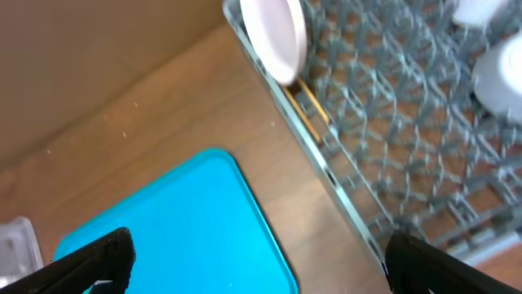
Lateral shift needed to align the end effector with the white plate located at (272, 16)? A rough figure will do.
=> right 2 cm
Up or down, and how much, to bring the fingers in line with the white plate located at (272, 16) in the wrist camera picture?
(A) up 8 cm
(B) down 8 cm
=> A
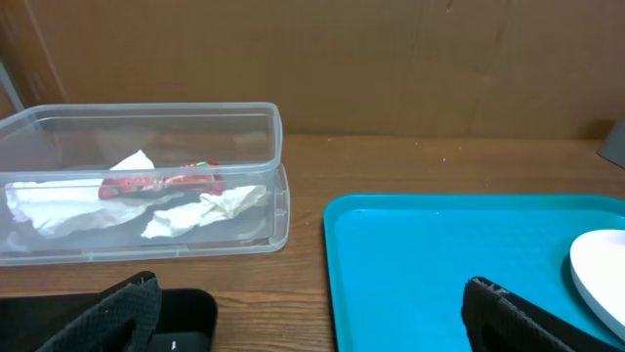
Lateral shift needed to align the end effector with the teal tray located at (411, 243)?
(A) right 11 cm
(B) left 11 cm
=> A
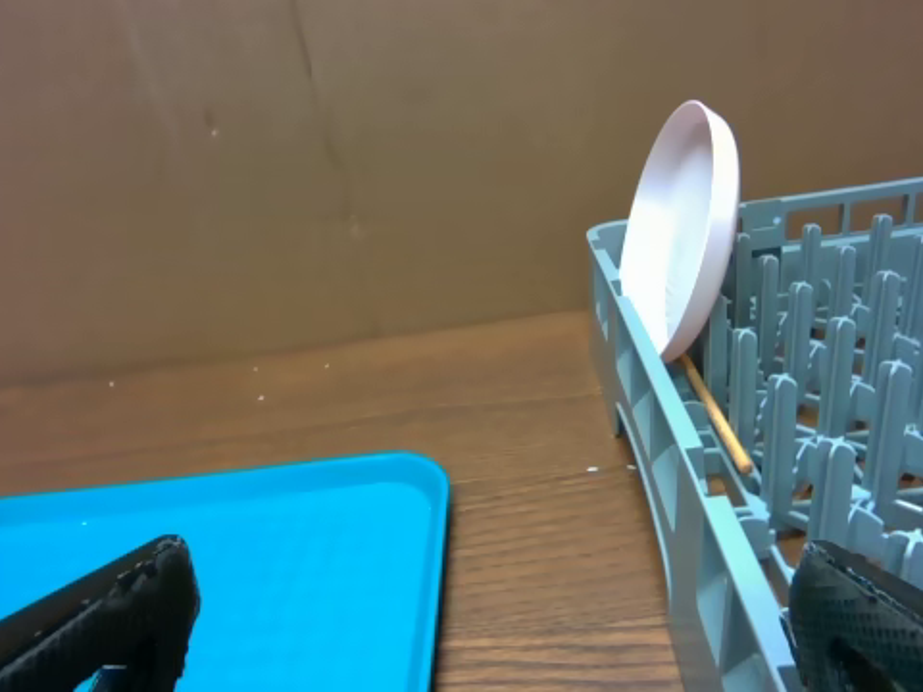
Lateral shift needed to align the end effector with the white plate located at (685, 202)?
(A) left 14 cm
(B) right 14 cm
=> B
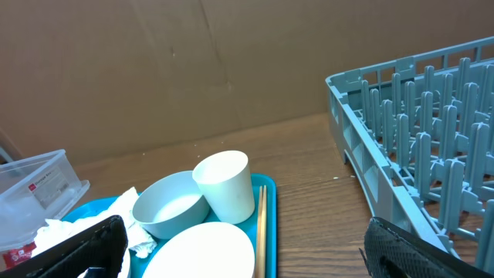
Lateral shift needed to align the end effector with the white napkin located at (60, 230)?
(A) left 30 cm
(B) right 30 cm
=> A
